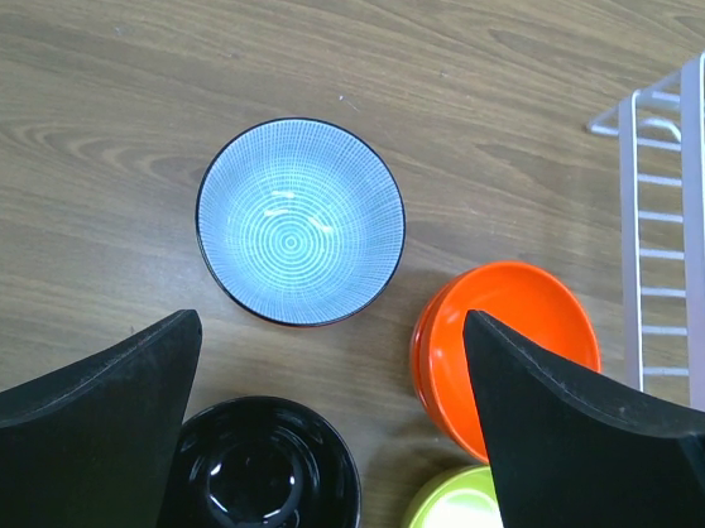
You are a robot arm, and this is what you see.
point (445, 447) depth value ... 34 cm
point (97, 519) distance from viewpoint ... 9 cm
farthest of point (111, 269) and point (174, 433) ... point (111, 269)
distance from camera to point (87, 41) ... 32 cm
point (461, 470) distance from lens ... 30 cm
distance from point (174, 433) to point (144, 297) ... 20 cm
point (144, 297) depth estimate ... 31 cm
